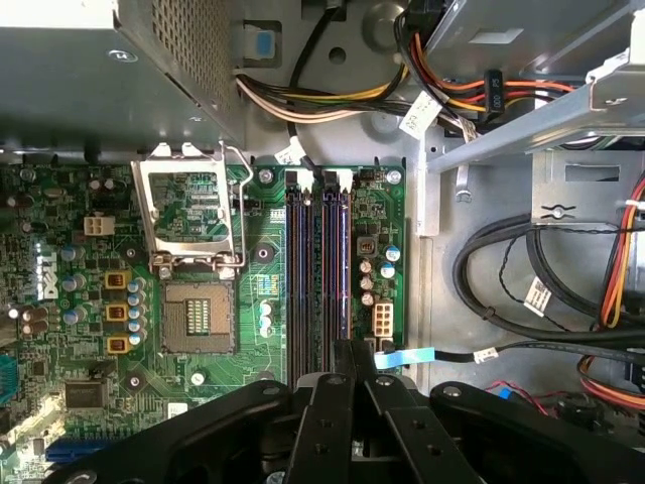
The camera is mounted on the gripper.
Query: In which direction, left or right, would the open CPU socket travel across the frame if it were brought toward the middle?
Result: right
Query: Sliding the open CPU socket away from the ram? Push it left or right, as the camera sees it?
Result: left
